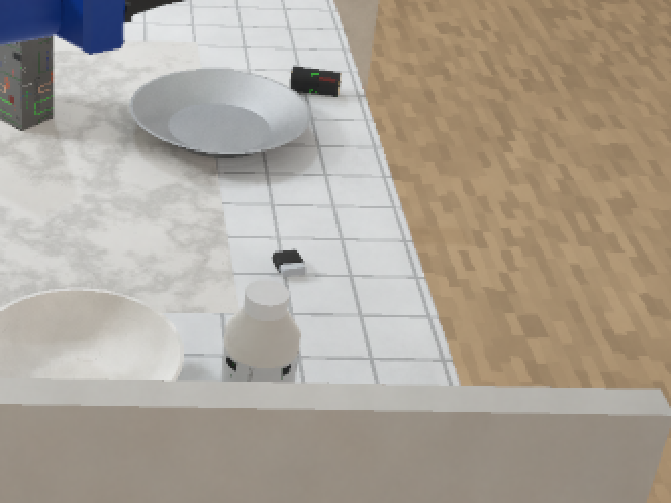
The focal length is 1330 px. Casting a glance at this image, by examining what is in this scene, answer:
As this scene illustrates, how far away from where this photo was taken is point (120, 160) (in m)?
1.24

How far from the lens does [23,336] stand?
0.97 meters

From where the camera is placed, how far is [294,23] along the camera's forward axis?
1540mm

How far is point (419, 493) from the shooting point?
2.240ft

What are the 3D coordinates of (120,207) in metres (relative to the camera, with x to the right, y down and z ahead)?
(-0.190, -0.039, 1.167)

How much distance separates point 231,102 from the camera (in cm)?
134.6

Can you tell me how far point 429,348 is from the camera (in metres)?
1.05

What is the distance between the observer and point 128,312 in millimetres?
996

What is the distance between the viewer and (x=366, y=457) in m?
0.67

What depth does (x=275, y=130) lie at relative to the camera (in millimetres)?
1304
